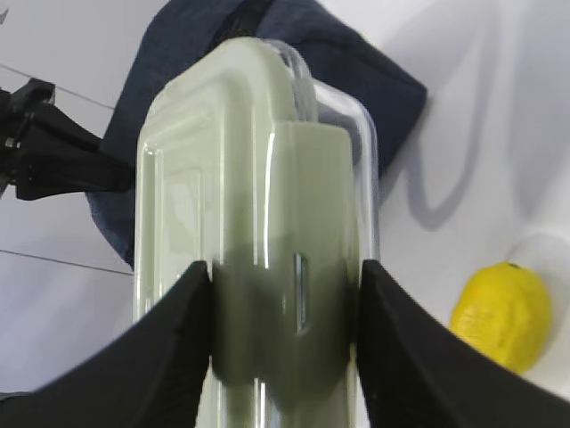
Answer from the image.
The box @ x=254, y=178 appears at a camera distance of 0.101 m.
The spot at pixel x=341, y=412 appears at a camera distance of 0.099 m.
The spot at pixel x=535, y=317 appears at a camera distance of 0.229 m.
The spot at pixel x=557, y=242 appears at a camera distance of 0.256 m.
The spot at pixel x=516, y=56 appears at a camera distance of 0.313 m.
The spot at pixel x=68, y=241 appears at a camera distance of 1.054 m.
